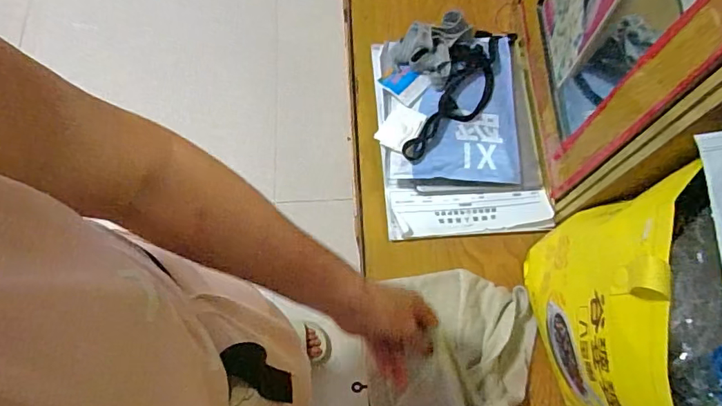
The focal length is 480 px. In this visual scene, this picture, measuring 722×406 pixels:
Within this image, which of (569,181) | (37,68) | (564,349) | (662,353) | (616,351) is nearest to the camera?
(37,68)

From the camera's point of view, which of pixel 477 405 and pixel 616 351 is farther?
pixel 477 405

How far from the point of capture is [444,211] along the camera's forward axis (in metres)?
0.63

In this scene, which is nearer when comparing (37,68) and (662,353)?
(37,68)

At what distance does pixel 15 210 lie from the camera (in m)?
0.19

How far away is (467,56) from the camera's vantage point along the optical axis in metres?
0.67

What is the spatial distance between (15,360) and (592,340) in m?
0.41

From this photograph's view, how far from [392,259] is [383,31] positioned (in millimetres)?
393

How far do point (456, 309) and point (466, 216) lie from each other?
122 millimetres

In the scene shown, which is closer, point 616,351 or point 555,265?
point 616,351

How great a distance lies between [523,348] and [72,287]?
0.50 m

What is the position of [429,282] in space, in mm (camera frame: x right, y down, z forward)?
(86, 99, 600)

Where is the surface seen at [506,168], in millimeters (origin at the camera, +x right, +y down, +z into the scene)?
(190, -45, 627)

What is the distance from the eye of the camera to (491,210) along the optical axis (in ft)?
2.06

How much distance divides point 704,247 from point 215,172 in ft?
1.20

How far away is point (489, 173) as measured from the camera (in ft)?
2.05

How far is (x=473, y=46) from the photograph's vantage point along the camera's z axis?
681 millimetres

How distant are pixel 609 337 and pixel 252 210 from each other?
0.31 metres

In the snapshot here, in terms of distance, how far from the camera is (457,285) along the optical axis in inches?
23.41

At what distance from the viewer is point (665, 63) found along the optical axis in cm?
37.3

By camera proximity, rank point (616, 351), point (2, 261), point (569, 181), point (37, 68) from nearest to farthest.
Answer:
point (2, 261) → point (37, 68) → point (616, 351) → point (569, 181)

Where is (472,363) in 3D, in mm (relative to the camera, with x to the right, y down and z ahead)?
(127, 183, 549)

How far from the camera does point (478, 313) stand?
0.58m
